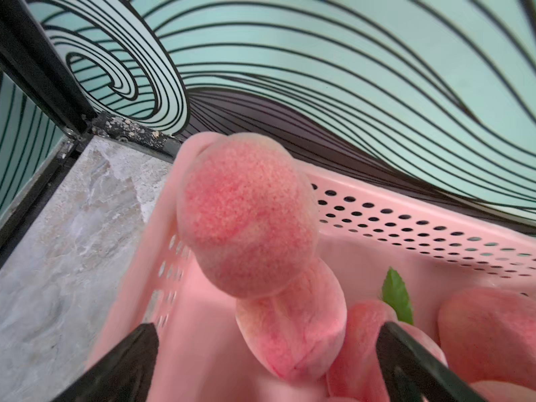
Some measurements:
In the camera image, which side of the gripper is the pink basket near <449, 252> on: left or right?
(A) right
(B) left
(A)
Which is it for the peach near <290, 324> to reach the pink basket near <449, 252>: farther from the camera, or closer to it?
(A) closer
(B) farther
(B)
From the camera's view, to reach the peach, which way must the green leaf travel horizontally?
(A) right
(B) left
(B)
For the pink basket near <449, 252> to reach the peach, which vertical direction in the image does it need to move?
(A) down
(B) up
(A)
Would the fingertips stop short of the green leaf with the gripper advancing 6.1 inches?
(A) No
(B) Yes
(A)
